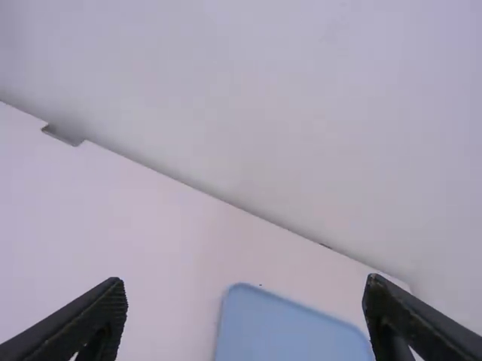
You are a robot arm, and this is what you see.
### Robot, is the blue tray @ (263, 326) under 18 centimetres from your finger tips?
no

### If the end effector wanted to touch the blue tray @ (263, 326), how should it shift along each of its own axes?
3.0 centimetres to the right, 30.3 centimetres down, 22.6 centimetres forward

